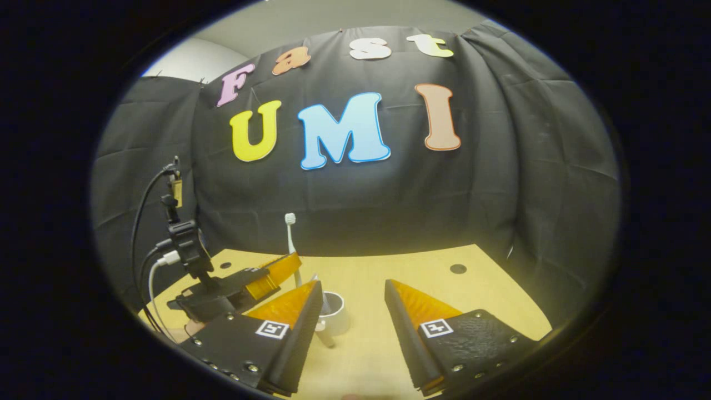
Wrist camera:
- Please compare the white cup at <334, 315> and the spot at <270, 138> and say which is nearer to the camera. Use a full sentence.
- Depth-wise, of the white cup at <334, 315> and the spot at <270, 138>, the nearer is the white cup at <334, 315>.
- Could you work out the distance between the white cup at <334, 315> and the spot at <270, 138>? (in inches) Use a full sentence.
- A straight line from the white cup at <334, 315> to the spot at <270, 138> would be 31.3 inches long.
- I need to know if the wooden desktop at <488, 300> is closer than 5 inches to the camera. Return a boolean.
- false
- Estimate the distance from the camera to the spot at <299, 315>. (in inches) Use a full sentence.
- The depth at the spot at <299, 315> is 3.3 inches.
- Find the distance between the spot at <225, 196> and the camera. (in inches) Use a full sentence.
- The spot at <225, 196> is at a depth of 29.1 inches.
- How distant is the spot at <225, 196> from the wooden desktop at <488, 300>? (in inches) Use a full sentence.
- The actual distance between the wooden desktop at <488, 300> and the spot at <225, 196> is close to 44.6 inches.
- how far away is the spot at <495, 150> from the camera in this shot
(in inches) Use a full sentence.
- The z-distance from the camera to the spot at <495, 150> is 20.3 inches.
- How far does the camera sit from the spot at <351, 229>? (in inches) Use a full sentence.
- The distance from the camera to the spot at <351, 229> is 26.5 inches.
